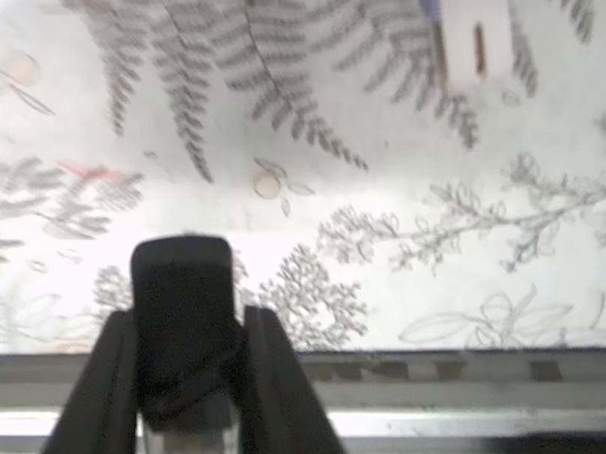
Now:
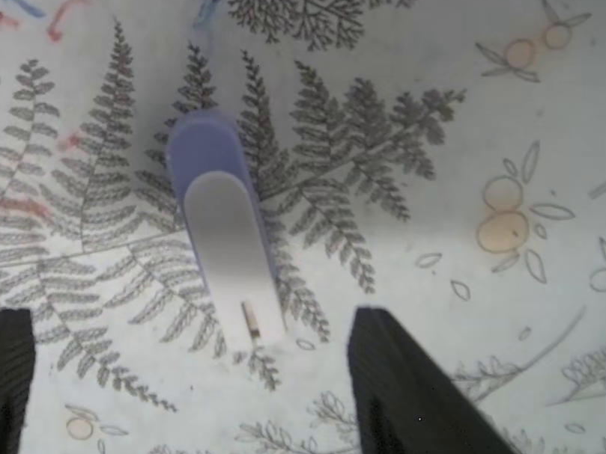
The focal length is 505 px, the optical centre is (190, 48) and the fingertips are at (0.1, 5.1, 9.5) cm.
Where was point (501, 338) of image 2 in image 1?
out of view
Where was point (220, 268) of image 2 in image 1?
out of view
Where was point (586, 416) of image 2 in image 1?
out of view
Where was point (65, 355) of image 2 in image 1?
[262, 104]
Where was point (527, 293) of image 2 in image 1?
out of view
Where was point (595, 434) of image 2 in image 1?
out of view
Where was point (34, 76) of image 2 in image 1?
out of view
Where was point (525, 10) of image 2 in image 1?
out of view
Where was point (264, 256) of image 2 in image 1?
out of view
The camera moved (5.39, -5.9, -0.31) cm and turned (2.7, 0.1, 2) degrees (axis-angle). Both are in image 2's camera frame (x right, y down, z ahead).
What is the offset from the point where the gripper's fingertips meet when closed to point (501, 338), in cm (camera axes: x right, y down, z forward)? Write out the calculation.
Same point in image 1: out of view, so can't triangulate
Depth ~ 13.5 cm
Right of the camera ~ 8.3 cm
Down from the camera ~ 7.3 cm
From the fingertips = (right, down, depth) - fingertips = (8.3, 7.3, 13.5) - (0.1, 5.1, 9.5) = (8.2, 2.2, 4.0) cm
Between the fingers? no
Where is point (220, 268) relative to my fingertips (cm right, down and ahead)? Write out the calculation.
Same point in image 1: out of view, so can't triangulate
Depth ~ 12.1 cm
Right of the camera ~ 0.7 cm
Down from the camera ~ 4.9 cm
From the fingertips = (right, down, depth) - fingertips = (0.7, 4.9, 12.1) - (0.1, 5.1, 9.5) = (0.6, -0.2, 2.6) cm
Between the fingers? no
